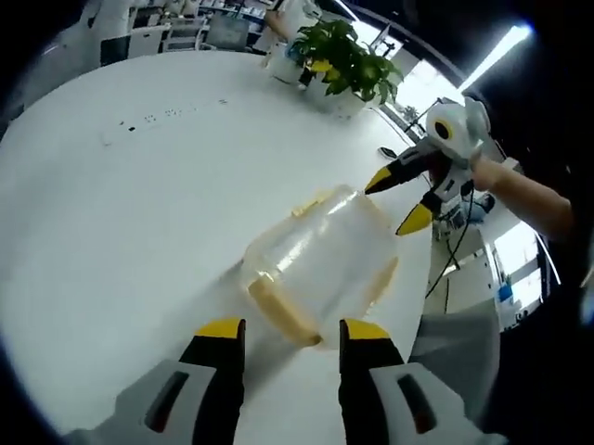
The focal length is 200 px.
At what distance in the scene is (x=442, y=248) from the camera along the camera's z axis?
265.3 centimetres

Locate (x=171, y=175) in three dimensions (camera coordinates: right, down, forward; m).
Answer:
(-0.155, -0.068, 0.207)

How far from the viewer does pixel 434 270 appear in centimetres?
215.2

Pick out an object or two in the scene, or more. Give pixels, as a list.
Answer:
- white round counter [121,214]
- clear container [317,261]

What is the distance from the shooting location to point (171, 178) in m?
0.20

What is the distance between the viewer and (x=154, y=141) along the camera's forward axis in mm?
217

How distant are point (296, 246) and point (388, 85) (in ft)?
2.06

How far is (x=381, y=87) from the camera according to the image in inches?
17.92

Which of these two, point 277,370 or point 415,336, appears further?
point 415,336

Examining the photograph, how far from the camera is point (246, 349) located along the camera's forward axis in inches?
6.19

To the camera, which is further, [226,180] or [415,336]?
[415,336]

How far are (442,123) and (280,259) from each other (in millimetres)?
227

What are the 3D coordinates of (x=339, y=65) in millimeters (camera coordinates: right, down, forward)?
(130, -471, 406)

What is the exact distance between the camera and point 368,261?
0.570ft

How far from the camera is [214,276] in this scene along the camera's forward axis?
180mm

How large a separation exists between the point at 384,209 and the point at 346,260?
0.31m

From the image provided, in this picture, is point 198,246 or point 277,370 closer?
point 277,370

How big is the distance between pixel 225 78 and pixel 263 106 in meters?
0.19
